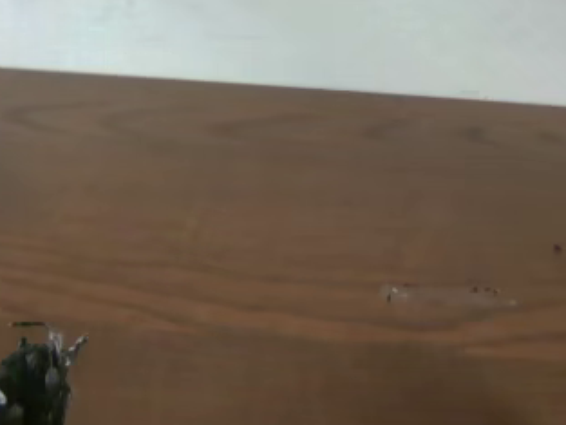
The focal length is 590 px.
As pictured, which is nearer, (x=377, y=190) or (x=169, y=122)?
(x=377, y=190)

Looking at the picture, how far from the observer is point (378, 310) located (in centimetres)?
34.6

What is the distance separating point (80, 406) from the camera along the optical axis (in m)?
0.298

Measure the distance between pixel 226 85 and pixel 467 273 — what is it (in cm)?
34.9

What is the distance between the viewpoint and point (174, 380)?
0.309 metres

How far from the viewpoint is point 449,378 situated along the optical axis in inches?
11.98

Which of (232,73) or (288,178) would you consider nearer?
(288,178)

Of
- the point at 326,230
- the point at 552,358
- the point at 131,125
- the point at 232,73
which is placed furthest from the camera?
the point at 232,73

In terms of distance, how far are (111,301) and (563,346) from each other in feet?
0.856

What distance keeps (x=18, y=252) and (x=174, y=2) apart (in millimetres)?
309

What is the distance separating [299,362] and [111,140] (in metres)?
0.293

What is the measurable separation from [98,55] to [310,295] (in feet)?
1.341

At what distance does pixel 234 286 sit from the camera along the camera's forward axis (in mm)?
365

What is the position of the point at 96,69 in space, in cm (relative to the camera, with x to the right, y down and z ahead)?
(-19.7, -15.4, 64.3)

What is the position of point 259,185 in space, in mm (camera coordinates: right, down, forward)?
(-17, -22, 461)

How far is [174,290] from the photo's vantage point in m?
0.365

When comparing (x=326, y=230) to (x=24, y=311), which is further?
(x=326, y=230)

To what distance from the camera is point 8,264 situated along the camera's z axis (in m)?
0.386

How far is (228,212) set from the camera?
431 mm

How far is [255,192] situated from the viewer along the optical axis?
451 millimetres

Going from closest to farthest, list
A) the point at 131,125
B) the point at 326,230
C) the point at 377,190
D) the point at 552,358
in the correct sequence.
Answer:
the point at 552,358 < the point at 326,230 < the point at 377,190 < the point at 131,125

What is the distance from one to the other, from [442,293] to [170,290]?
0.165 meters

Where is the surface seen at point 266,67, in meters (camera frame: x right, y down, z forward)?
(-0.016, -0.151, 0.611)
